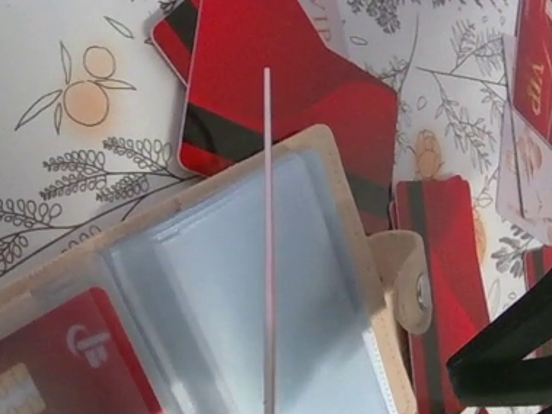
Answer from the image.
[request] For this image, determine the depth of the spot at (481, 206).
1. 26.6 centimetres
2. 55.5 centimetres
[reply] 1
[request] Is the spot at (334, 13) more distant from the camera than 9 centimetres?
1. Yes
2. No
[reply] 1
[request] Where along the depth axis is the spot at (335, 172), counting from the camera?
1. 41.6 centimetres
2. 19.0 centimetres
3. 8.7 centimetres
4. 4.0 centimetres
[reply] 2
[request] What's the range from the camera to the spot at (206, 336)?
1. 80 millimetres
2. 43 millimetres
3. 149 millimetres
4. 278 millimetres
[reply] 3
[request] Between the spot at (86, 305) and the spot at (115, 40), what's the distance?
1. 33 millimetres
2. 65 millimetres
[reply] 2
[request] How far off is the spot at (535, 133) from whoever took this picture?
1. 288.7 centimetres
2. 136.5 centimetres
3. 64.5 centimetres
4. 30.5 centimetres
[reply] 4
